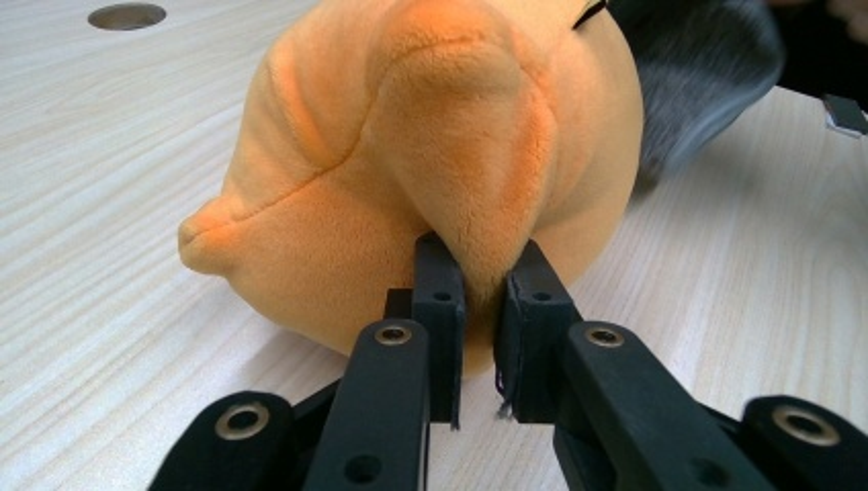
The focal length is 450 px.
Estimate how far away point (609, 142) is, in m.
0.109
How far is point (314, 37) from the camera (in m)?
0.101
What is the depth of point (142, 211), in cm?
19.2
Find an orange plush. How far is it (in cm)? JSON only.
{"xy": [445, 113], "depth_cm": 7.9}
